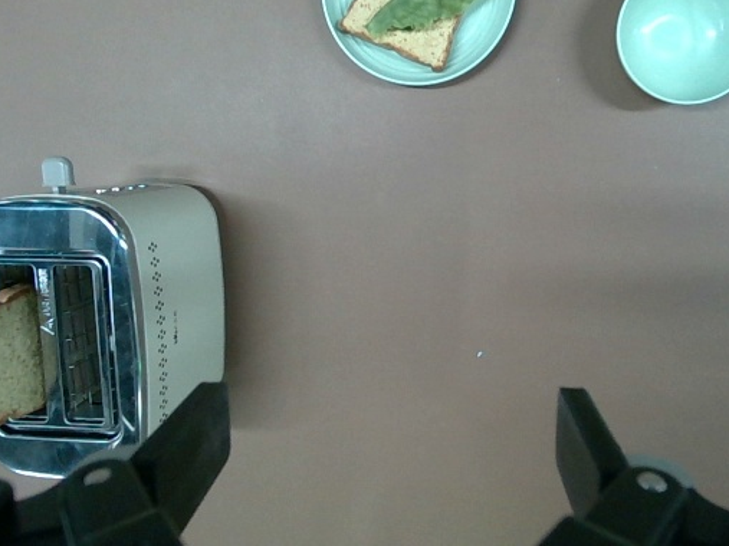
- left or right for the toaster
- Left.
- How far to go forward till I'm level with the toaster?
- 293 mm.
